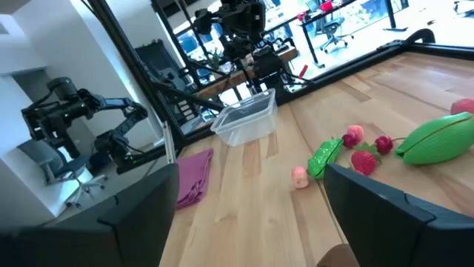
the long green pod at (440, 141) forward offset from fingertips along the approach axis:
6.3 inches
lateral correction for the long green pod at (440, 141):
Right
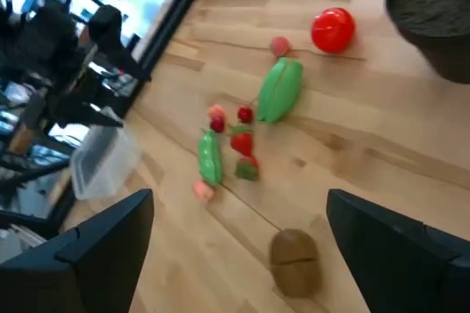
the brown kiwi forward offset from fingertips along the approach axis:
5.3 inches
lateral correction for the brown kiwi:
Right
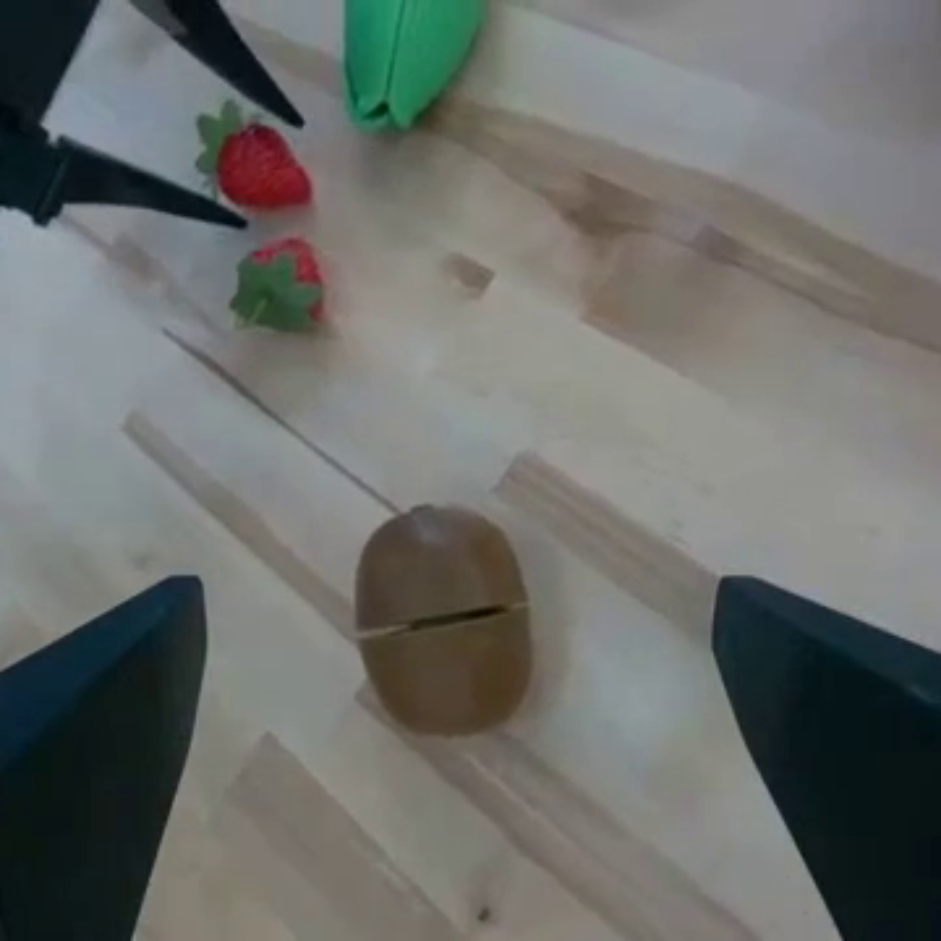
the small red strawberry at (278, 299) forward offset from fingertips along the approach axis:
8.1 inches
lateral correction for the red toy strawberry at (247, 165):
Left
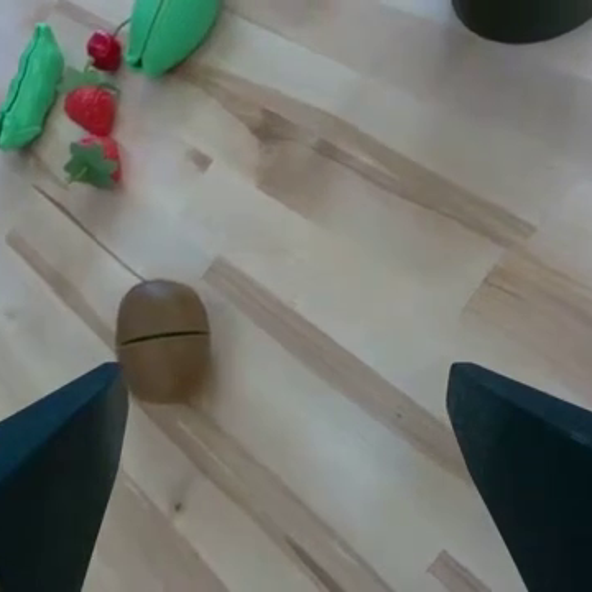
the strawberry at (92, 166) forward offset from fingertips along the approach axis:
9.7 inches
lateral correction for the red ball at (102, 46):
Left
